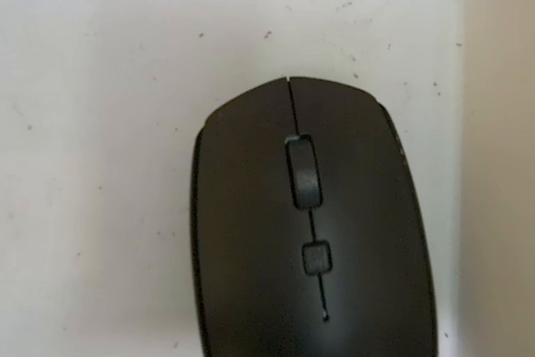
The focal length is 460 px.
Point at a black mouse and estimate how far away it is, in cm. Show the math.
Pixel: (316, 302)
Opposite edges: (196, 294), (429, 270)
Span in the image = sqrt((429 - 196)**2 + (294 - 270)**2) = 234 px
Actual span ~ 5.4 cm
Distance from the camera = focal length * actual span / span in the image = 460 * 5.4 / 234 = 10.6 cm
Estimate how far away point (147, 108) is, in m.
0.132
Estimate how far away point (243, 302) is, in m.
0.103
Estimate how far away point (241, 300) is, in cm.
10.3
